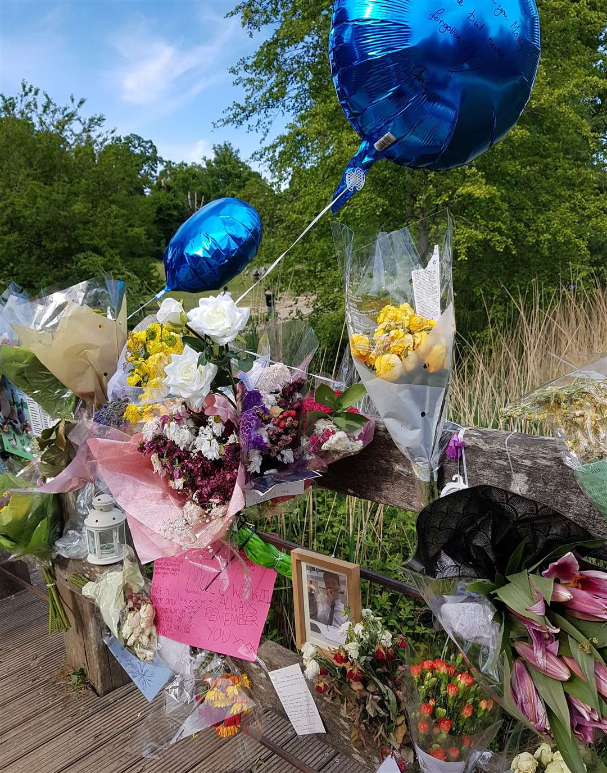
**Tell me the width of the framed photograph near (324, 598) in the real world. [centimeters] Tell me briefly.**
Width-wise, the framed photograph near (324, 598) comes in at 15.0 cm.

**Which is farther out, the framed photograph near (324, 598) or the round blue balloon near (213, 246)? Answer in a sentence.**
Between the framed photograph near (324, 598) and the round blue balloon near (213, 246), the greater distance from the camera belongs to the round blue balloon.

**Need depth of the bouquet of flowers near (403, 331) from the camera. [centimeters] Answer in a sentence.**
Seen from the camera, the bouquet of flowers near (403, 331) lies at a depth of 134.1 cm.

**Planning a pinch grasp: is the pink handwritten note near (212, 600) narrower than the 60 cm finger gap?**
Yes

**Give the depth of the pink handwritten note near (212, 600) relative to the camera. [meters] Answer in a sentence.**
From the viewpoint of this photo, the pink handwritten note near (212, 600) is 1.863 m away.

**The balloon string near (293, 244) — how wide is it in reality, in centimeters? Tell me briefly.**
For the balloon string near (293, 244), the width is 0.6 cm.

